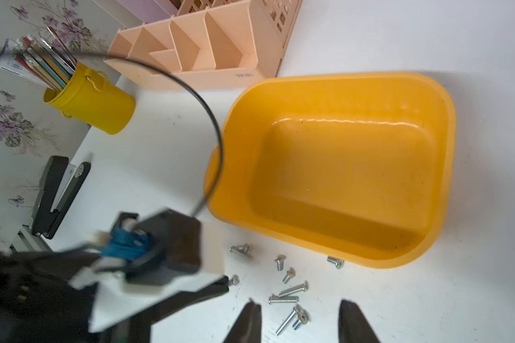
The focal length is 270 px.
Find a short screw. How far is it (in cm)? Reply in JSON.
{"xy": [301, 287], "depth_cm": 27.6}
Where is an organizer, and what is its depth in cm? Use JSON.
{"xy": [220, 45], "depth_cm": 40.5}
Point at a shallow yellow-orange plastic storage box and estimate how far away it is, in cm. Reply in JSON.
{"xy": [336, 181], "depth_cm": 30.0}
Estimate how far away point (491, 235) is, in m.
0.226
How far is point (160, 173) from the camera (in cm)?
44.1
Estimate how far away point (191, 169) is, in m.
0.412
